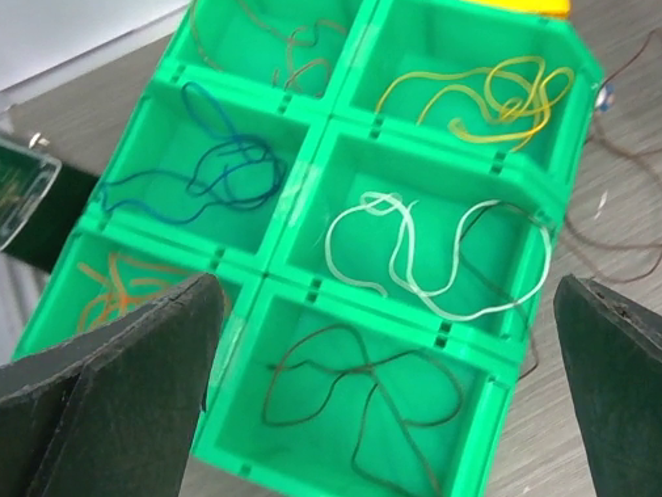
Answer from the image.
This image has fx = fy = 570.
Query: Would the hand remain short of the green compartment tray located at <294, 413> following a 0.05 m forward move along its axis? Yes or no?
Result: Yes.
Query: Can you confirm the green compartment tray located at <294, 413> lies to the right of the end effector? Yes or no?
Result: No.
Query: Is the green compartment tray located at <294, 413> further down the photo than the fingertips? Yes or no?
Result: Yes.
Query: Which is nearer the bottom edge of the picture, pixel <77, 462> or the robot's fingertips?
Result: Pixel <77, 462>.
